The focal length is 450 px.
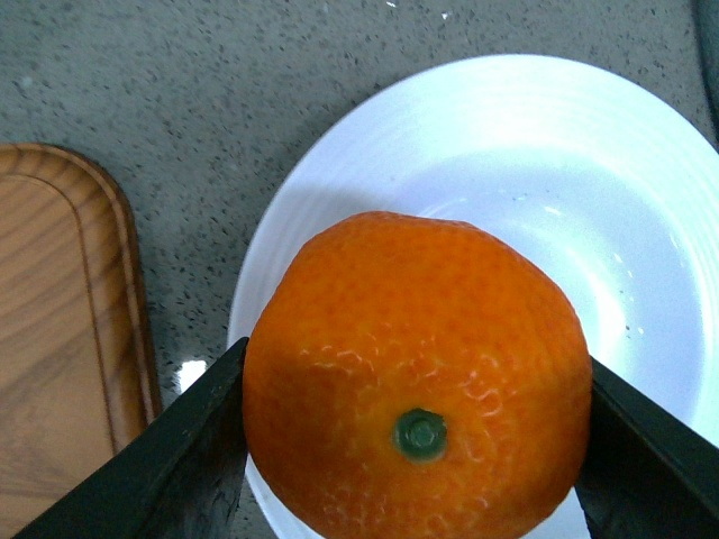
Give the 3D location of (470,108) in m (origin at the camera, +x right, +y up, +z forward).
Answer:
(0.040, 0.061, 0.162)

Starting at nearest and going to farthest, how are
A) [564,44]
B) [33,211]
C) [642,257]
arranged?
[33,211] < [642,257] < [564,44]

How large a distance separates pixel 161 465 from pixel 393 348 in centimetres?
3.8

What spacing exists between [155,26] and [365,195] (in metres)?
0.107

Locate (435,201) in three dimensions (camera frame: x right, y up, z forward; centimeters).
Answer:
(2.9, 2.8, 17.1)

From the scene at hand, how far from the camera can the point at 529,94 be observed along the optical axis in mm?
165

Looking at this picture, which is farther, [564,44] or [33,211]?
[564,44]

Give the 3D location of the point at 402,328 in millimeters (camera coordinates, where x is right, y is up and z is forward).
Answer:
(7, -8, 71)

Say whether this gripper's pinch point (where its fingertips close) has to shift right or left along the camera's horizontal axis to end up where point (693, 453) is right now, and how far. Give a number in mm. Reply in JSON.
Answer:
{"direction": "right", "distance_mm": 40}

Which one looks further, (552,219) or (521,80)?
(552,219)

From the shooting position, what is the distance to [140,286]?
0.543 feet

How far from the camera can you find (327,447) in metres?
0.073

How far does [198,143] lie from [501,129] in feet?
0.379

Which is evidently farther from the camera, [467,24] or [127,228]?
[467,24]

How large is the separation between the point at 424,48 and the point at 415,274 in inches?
6.08

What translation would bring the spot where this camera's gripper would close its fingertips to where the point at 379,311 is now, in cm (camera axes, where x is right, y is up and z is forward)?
(-0.7, 1.3, -2.9)

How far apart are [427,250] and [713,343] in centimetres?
16.7

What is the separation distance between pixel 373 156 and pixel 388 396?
104 millimetres

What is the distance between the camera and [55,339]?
0.154 metres

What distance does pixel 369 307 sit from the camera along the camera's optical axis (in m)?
0.074

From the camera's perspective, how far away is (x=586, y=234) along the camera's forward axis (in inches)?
7.26

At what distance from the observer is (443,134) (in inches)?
6.34

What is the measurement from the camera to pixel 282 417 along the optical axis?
0.076 metres

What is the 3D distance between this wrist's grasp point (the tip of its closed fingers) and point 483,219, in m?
0.097

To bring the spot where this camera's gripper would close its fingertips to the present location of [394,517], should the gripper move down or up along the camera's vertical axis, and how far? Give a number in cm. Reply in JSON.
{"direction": "down", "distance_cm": 2.0}

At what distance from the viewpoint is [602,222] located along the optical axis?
0.597 feet

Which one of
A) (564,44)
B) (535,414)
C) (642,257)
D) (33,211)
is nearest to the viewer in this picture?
(535,414)
